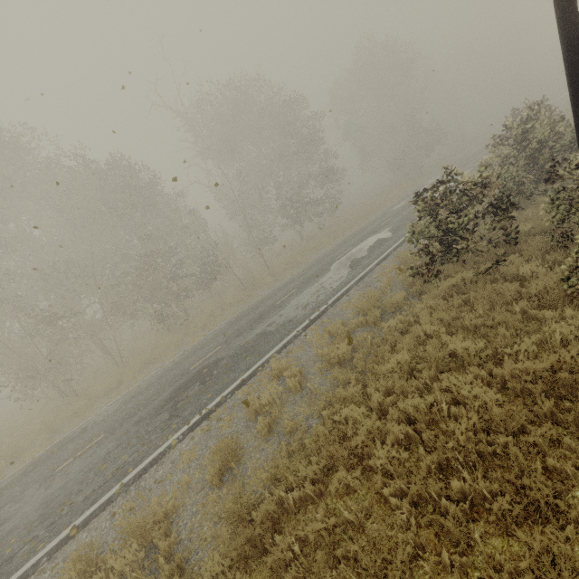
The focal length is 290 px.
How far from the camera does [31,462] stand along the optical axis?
1116 cm

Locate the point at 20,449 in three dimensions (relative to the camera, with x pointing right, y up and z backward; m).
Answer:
(-12.30, -7.30, -13.23)

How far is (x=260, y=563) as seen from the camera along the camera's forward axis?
434cm

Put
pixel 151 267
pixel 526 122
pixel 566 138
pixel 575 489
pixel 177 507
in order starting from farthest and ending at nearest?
pixel 151 267, pixel 526 122, pixel 566 138, pixel 177 507, pixel 575 489

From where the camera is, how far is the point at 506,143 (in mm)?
11305

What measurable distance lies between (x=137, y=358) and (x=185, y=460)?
40.9ft

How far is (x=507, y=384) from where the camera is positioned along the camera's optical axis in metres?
4.75

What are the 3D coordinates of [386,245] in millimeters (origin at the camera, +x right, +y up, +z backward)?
(5023, 2266, -14953)

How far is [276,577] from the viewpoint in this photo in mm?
4062

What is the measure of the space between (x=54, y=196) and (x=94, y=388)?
40.1ft

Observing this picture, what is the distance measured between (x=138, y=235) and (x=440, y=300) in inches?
855

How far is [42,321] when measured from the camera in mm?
16375

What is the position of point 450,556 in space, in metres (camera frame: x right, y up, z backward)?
(1.82, -3.00, -3.25)

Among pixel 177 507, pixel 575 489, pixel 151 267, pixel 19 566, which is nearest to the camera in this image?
pixel 575 489

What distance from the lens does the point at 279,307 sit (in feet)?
45.4

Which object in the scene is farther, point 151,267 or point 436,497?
point 151,267

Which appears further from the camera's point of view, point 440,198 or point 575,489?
point 440,198

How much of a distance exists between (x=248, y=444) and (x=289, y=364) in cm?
280

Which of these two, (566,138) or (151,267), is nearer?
(566,138)

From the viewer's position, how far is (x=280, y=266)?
2278 centimetres

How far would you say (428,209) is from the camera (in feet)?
28.0

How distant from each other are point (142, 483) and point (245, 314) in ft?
30.7
